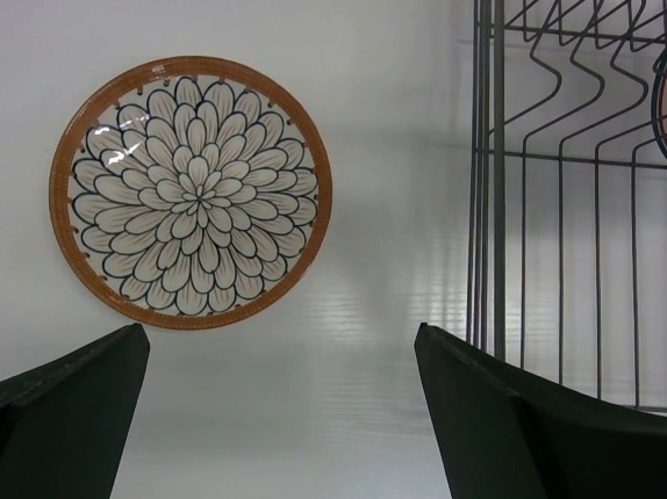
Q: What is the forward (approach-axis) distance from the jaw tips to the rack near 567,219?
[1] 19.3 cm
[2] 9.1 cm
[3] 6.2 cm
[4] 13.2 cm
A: [1] 19.3 cm
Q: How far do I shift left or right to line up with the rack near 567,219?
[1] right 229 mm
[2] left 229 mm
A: [1] right 229 mm
